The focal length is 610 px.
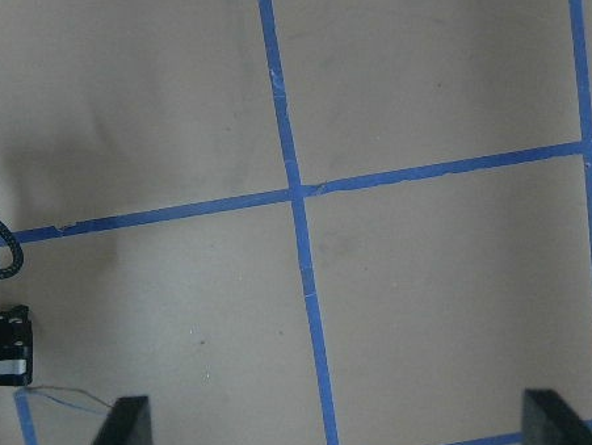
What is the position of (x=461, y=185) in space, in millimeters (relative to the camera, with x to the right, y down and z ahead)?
(133, -30, 491)

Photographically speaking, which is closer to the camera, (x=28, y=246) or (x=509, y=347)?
(x=28, y=246)

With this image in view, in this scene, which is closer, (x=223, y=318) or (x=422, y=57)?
(x=422, y=57)

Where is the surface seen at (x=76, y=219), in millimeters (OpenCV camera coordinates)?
(-172, -2, 478)

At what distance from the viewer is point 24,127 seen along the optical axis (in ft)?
1.513

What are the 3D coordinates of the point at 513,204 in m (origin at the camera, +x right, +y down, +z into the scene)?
(0.176, -0.015, 0.496)

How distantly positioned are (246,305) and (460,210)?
0.189m

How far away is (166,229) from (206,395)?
0.472 feet

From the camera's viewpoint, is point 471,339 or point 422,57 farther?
point 471,339

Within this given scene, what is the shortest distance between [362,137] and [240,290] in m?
0.157

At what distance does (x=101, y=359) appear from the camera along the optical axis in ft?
1.645

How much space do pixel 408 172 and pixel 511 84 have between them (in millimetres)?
105

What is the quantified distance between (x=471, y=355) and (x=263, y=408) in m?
0.180

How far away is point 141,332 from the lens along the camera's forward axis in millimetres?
499

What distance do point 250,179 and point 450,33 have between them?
19.2 cm

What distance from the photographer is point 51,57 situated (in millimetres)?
452

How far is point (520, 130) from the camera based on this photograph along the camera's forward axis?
0.485 meters

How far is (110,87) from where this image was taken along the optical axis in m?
0.459

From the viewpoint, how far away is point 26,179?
0.469m

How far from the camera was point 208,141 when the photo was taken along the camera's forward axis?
0.472 meters

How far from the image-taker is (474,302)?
0.511 m
